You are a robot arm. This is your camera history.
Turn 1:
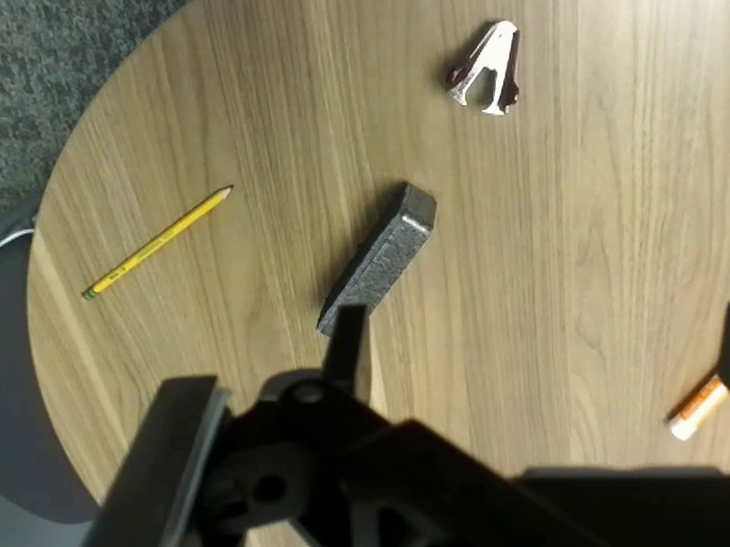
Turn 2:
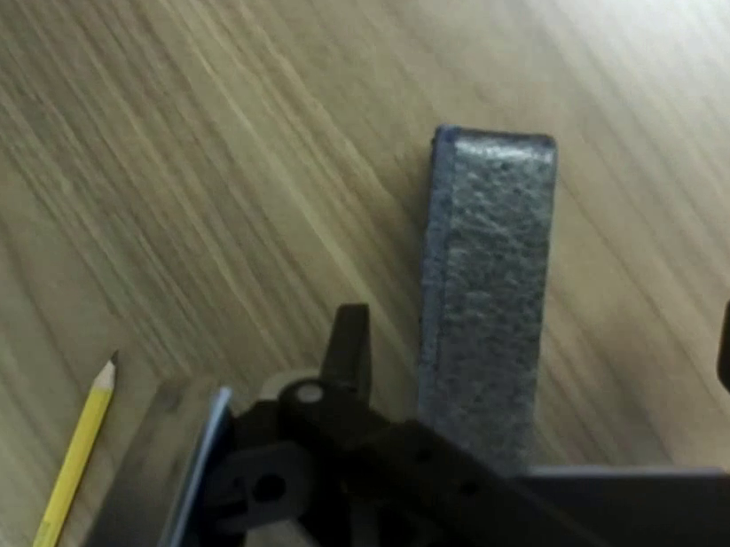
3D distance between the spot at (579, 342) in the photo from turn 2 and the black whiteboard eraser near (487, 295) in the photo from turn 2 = 2.3 inches
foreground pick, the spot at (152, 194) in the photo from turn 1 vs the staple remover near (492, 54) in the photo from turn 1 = the staple remover near (492, 54) in the photo from turn 1
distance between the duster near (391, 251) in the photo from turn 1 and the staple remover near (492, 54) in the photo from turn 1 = 5.9 inches
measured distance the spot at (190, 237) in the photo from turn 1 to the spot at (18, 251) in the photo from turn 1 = 18.4 inches
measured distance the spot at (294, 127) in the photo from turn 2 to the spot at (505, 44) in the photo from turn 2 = 2.7 inches
